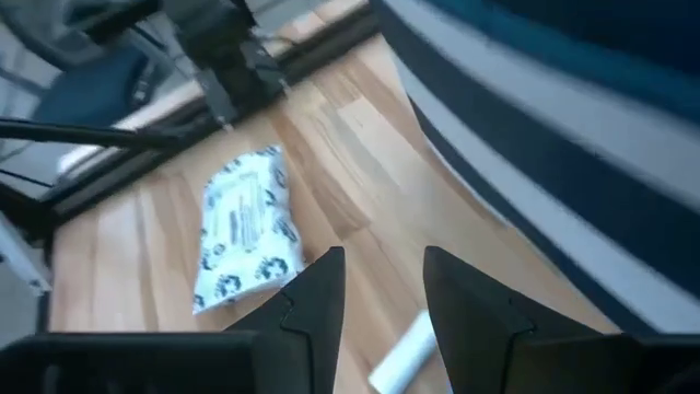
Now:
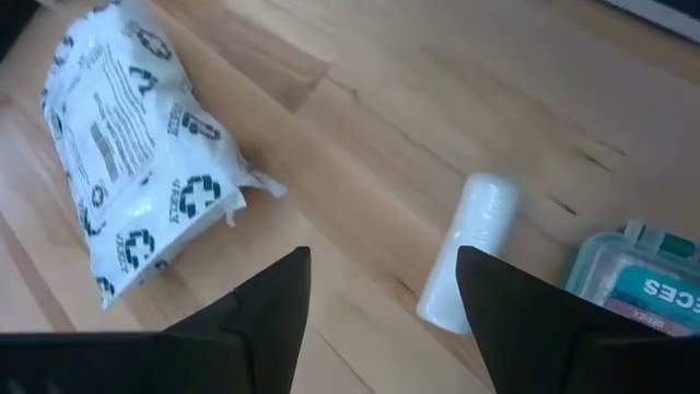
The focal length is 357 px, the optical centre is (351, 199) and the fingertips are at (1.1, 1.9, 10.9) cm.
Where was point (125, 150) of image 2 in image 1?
[245, 231]
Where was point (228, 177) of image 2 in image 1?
[293, 264]
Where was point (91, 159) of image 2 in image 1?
[223, 228]
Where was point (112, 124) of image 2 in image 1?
[243, 214]
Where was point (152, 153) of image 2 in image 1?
[259, 238]
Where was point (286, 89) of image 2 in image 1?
[342, 227]
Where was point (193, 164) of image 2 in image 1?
[278, 251]
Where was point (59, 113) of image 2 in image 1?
[214, 197]
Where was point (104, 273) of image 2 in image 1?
[203, 293]
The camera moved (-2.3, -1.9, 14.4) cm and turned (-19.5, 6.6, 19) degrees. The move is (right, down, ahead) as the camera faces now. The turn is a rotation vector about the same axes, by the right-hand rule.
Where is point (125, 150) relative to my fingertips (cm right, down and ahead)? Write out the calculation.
In image 1: (245, 231)
Lens distortion: small
Corrected for the turn = (245, 231) rotated by (19.5, -6.6, -19) degrees = (194, 151)
Shift in x = 194 - 125 = 69 px
Pixels from centre = 194 - 351 = -157 px
Depth = (focal length * move right - pixels from centre * move ahead) / shift = (357 * (-2.3) - (-157) * 14.4) / 69 = (-821.1 - (-2260.8)) / 69 = 1439.7 / 69 = 20.9 cm
Right of the camera: about -13.4 cm
Down from the camera: about -2.9 cm
From the fingertips = (right, down, depth) - fingertips = (-13.4, -2.9, 20.9) - (1.1, 1.9, 10.9) = (-14.5, -4.8, 10.0) cm
Would closing now pinch that exact spot? no
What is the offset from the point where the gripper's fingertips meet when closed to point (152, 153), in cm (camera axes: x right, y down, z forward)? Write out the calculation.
In image 1: (259, 238)
Lens distortion: small
Corrected for the turn = (259, 238) rotated by (19.5, -6.6, -19) degrees = (211, 153)
Shift in x = 211 - 152 = 59 px
Pixels from centre = 211 - 351 = -140 px
Depth = (focal length * move right - pixels from centre * move ahead) / shift = (357 * (-2.3) - (-140) * 14.4) / 59 = (-821.1 - (-2016)) / 59 = 1194.9 / 59 = 20.3 cm
Right of the camera = (x - centre x) * depth / focal length = (152 - 351) * 20.3 / 357 = -11.3 cm
Down from the camera = (y - centre y) * depth / focal length = (153 - 199) * 20.3 / 357 = -2.6 cm
From the fingertips = (right, down, depth) - fingertips = (-11.3, -2.6, 20.3) - (1.1, 1.9, 10.9) = (-12.4, -4.5, 9.4) cm
Would closing now pinch that exact spot? no
